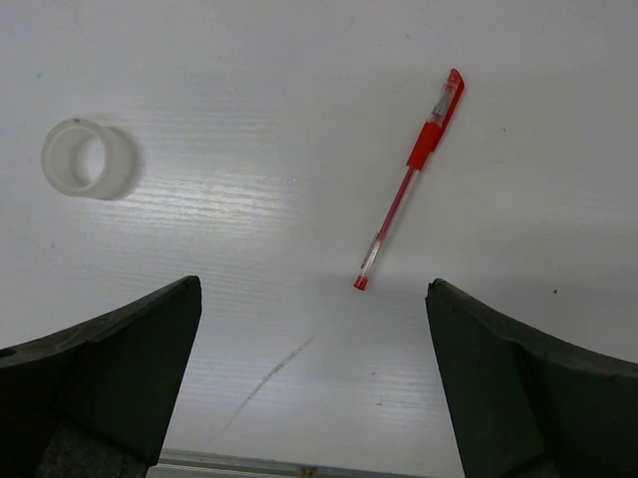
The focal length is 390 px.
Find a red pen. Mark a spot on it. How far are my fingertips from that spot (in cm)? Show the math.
Where the fingertips would meet: pixel (312, 286), depth ≈ 14.9 cm
Red pen: pixel (431, 134), depth ≈ 24.3 cm
Forward = object depth - fingertip depth = 24.3 - 14.9 = 9.4 cm
Right of the fingertips ≈ 7.0 cm
Down from the fingertips ≈ -8.2 cm
Distance = √(forward² + right² + down²) = √(9.4² + 7.0² + (-8.2)²) = 14.3 cm
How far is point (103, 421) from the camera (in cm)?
8.6
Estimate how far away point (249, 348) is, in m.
0.262
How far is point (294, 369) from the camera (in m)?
0.260
